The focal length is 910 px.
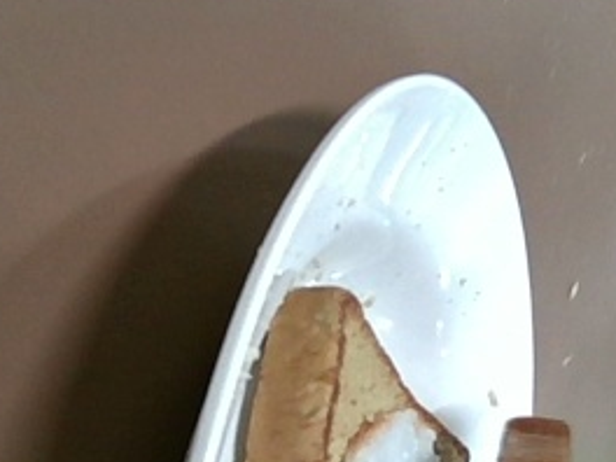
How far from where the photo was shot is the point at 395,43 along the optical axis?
26.8 cm

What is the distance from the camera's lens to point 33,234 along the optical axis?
15.2 cm

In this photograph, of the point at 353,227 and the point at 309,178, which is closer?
the point at 309,178

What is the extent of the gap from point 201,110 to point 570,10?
0.898 ft

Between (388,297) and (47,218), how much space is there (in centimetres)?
10.2

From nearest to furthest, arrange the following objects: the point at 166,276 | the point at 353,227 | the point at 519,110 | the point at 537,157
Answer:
1. the point at 166,276
2. the point at 353,227
3. the point at 519,110
4. the point at 537,157

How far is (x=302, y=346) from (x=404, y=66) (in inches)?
4.74

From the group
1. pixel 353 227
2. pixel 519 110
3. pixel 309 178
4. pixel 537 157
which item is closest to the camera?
pixel 309 178

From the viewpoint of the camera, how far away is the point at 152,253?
180mm

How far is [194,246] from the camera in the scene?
0.19 m

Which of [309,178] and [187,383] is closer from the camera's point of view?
[309,178]

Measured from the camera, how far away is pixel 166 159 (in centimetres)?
18.2

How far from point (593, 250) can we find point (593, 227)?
0.54 inches

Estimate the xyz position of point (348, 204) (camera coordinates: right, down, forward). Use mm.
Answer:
(9, -5, 205)

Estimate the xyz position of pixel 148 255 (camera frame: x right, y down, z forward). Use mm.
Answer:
(-32, 5, 179)

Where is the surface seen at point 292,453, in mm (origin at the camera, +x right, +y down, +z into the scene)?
(-3, 43, 172)

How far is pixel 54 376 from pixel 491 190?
133 mm

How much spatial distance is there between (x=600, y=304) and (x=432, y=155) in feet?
1.14

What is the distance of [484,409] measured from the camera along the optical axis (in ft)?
0.89

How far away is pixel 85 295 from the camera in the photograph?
0.16 metres

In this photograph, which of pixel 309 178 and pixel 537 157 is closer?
pixel 309 178

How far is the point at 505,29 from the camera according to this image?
0.35 metres

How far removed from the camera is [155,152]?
0.18m
